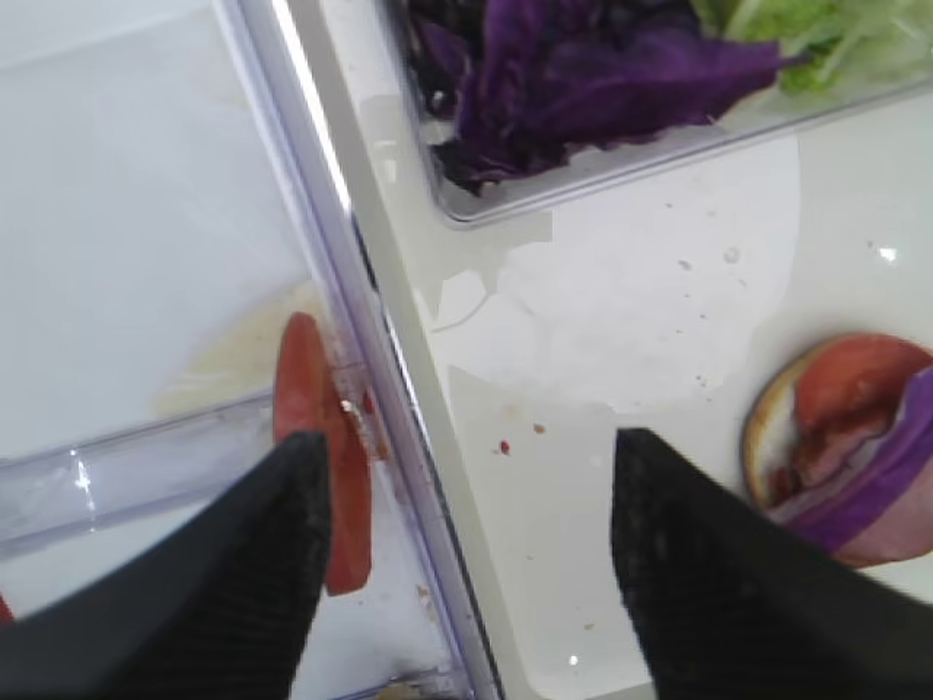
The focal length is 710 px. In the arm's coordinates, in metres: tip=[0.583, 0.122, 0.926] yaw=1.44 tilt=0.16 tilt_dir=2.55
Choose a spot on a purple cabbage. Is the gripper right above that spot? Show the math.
Purple cabbage: at (540, 80)
Where the gripper would land: (438, 305)
Offset right in the image ≈ 0.030 m
Offset up in the image ≈ 0.074 m
Image right, in the arm's axes = (cos(yaw), sin(yaw)) = (cos(1.44), sin(1.44)) = (0.130, 0.991)
Image up, in the arm's axes = (-sin(yaw), cos(yaw)) = (-0.991, 0.130)
Move = offset right × image right + offset up × image up = 0.030 × (0.130, 0.991) + 0.074 × (-0.991, 0.130) = (-0.069, 0.039) m
Target = tip + move = (0.583, 0.122) + (-0.069, 0.039) = (0.514, 0.161) m
Length of the move = √((-0.069)² + 0.039²) = 0.079 m
Lined up (within 0.02 m)? 0.079 ≥ 0.02, so no
